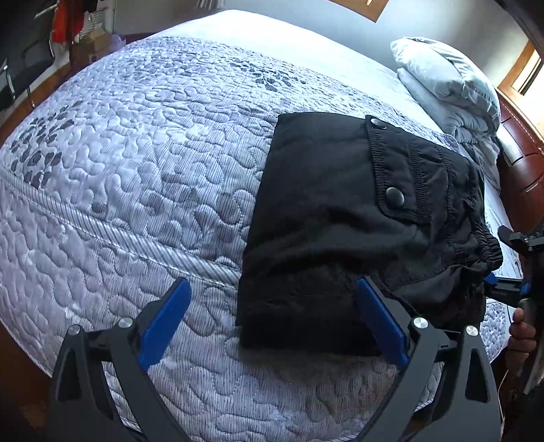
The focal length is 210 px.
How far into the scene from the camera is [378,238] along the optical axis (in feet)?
0.462

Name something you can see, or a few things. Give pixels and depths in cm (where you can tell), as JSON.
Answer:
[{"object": "wooden headboard", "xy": [523, 162]}, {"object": "grey-white quilted bedspread", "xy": [134, 169], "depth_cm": 17.8}, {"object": "folded pale duvet", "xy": [451, 86]}]

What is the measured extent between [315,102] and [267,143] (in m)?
0.204

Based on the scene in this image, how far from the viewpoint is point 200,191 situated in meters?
0.189

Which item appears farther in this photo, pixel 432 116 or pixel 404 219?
pixel 432 116

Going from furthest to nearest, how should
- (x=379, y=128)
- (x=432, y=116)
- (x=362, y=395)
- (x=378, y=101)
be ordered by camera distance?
(x=432, y=116) > (x=378, y=101) > (x=379, y=128) > (x=362, y=395)

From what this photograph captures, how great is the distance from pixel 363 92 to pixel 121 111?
63.1 centimetres

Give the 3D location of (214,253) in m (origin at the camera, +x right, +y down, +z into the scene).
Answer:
(-0.048, 0.027, 0.171)

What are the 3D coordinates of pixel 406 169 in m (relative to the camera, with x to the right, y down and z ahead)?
(0.127, -0.049, 0.167)

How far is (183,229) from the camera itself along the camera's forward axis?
171mm

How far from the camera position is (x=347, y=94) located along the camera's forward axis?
1.523 ft

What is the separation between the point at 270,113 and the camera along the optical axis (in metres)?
0.289

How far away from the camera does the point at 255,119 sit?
27.0cm

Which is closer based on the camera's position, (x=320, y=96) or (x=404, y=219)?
(x=404, y=219)

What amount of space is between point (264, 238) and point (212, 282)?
0.185 feet

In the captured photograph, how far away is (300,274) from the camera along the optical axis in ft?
0.437

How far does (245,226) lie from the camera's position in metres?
0.189

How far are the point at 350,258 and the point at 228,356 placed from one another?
0.379 feet
